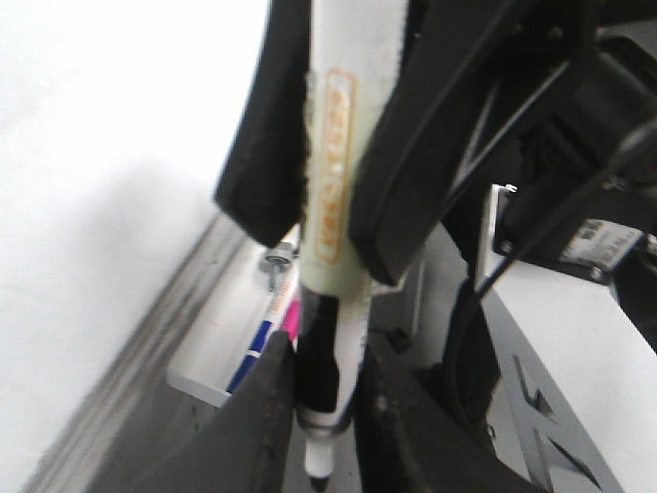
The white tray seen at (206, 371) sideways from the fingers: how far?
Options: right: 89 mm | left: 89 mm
left: 89 mm
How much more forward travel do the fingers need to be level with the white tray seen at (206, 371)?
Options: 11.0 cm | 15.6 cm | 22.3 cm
22.3 cm
